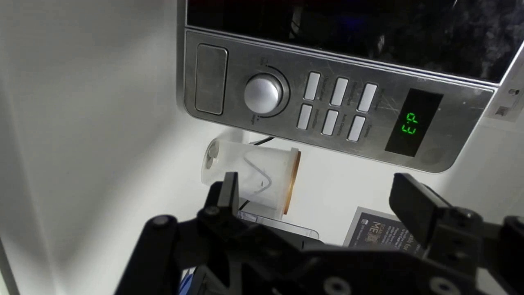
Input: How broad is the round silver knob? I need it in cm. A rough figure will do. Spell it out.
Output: three centimetres
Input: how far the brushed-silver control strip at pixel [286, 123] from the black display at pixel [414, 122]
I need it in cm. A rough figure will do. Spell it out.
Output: ten centimetres
